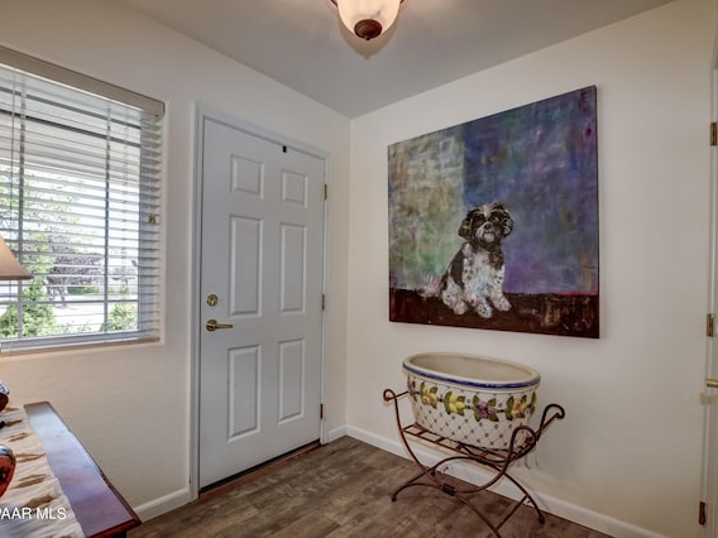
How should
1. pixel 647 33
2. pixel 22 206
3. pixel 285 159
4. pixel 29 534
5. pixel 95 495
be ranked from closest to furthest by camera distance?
pixel 29 534 → pixel 95 495 → pixel 22 206 → pixel 647 33 → pixel 285 159

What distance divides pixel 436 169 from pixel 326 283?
3.54 feet

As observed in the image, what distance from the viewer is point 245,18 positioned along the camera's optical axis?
5.70ft

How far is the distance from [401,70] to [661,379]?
2049 millimetres

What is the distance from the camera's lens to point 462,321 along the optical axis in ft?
7.24

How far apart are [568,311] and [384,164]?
4.94 feet

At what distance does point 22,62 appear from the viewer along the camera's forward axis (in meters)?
1.39

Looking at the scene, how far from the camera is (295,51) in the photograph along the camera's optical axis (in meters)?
2.00

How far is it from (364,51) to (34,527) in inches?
87.6

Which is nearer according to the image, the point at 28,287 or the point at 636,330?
the point at 28,287

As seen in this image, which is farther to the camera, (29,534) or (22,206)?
(22,206)

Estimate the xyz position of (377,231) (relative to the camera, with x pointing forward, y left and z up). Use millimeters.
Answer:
(2678, -128, 271)

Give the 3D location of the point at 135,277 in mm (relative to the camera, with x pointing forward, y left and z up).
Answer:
(1730, 1076, -40)

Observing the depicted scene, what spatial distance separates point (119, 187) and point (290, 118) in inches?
45.7

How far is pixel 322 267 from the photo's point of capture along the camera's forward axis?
2641mm

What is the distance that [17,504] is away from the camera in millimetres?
688

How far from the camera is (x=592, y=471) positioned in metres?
1.81

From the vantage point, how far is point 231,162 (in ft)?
6.85

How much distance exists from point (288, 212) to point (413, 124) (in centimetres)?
104

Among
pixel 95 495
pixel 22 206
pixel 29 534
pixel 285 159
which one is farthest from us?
pixel 285 159

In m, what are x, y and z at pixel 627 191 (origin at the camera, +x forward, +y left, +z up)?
(1.76, -1.25, 0.36)

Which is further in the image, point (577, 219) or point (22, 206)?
point (577, 219)

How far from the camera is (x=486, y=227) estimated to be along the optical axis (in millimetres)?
2129
